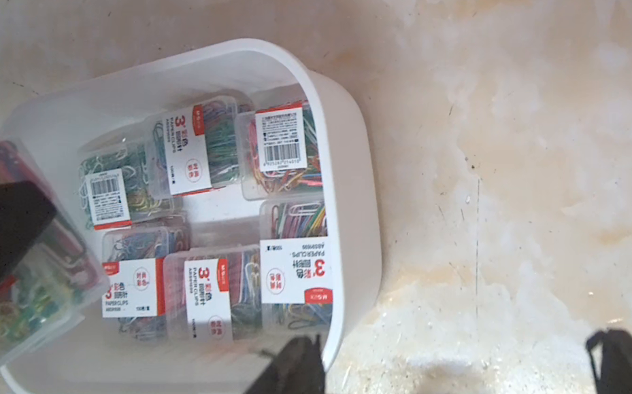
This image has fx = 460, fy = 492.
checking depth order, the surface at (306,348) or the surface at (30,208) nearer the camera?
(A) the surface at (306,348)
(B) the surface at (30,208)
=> A
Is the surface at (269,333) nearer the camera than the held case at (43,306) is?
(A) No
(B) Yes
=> A
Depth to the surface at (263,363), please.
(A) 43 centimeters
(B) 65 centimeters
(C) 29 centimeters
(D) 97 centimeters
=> C
